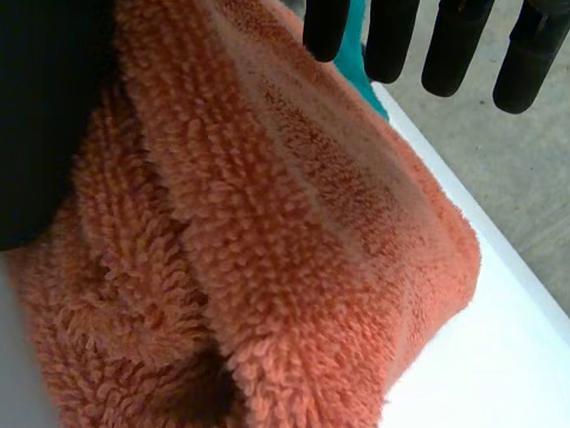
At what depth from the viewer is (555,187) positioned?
605 millimetres

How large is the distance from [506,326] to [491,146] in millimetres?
418

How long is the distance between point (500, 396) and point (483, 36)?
0.628 metres

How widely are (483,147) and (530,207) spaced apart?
11.5 cm

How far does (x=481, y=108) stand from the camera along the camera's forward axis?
686mm

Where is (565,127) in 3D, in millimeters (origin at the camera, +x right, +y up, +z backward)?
(383, 119, -606)

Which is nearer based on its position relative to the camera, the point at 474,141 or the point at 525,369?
the point at 525,369

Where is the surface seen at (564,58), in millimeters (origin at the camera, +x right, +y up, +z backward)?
(391, 218, -619)

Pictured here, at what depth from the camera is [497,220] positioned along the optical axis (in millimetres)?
648

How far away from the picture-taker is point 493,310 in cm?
33.0

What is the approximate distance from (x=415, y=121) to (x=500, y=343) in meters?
0.528

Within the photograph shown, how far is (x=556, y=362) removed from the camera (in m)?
0.357

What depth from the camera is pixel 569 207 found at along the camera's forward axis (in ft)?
1.936

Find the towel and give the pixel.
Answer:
[274,270]

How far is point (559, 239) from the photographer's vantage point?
0.592 metres

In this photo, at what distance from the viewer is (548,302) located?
21.08 inches
